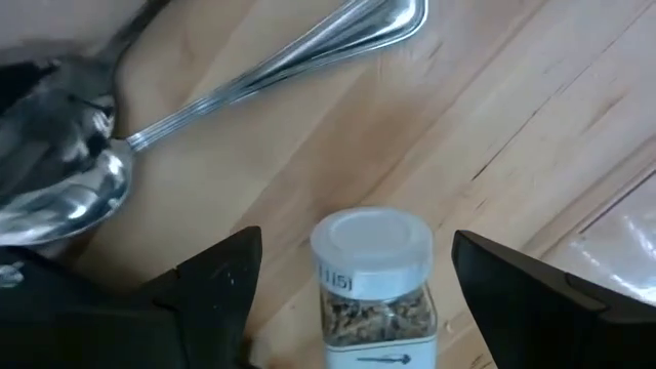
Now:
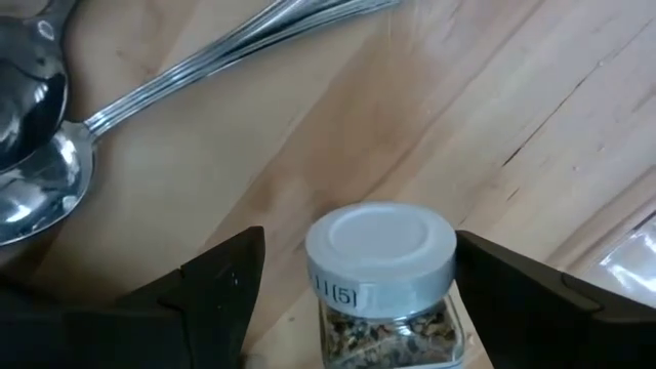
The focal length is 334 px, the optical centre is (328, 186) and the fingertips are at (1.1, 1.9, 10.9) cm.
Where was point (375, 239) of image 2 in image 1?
[366, 239]
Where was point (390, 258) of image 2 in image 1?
[379, 253]
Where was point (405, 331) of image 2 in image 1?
[389, 312]
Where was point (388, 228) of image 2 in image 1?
[377, 229]
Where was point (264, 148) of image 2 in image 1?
[275, 161]
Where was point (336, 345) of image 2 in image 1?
[334, 324]
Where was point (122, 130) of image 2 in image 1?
[156, 147]
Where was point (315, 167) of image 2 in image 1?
[317, 177]
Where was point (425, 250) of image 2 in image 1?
[408, 247]
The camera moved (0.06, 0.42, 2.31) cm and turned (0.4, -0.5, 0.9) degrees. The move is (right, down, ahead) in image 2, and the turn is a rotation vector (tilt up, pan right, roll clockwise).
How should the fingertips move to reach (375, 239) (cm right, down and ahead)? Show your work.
In image 1: (366, 239)
Lens distortion: small
Without the rotation = (366, 239) rotated by (-0.4, 0.5, -0.9) degrees = (370, 241)
Shift in x = 370 - 375 = -5 px, too small to triangulate
Depth by eye ~ 9.7 cm
Right of the camera = (x - centre x) * depth / focal length = (375 - 328) * 9.7 / 334 = 1.4 cm
Down from the camera = (y - centre y) * depth / focal length = (239 - 186) * 9.7 / 334 = 1.5 cm
Offset = (right, down, depth) - fingertips = (1.4, 1.5, 9.7) - (1.1, 1.9, 10.9) = (0.3, -0.4, -1.2) cm
Between the fingers? yes
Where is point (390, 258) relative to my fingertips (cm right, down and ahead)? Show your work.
In image 1: (379, 253)
Lens distortion: small
Without the rotation = (379, 253) rotated by (-0.4, 0.5, -0.9) degrees = (383, 255)
Shift in x = 383 - 390 = -7 px, too small to triangulate
Depth by eye ~ 9.1 cm
Right of the camera = (x - centre x) * depth / focal length = (390 - 328) * 9.1 / 334 = 1.7 cm
Down from the camera = (y - centre y) * depth / focal length = (258 - 186) * 9.1 / 334 = 2.0 cm
Offset = (right, down, depth) - fingertips = (1.7, 2.0, 9.1) - (1.1, 1.9, 10.9) = (0.6, 0.1, -1.8) cm
Between the fingers? yes
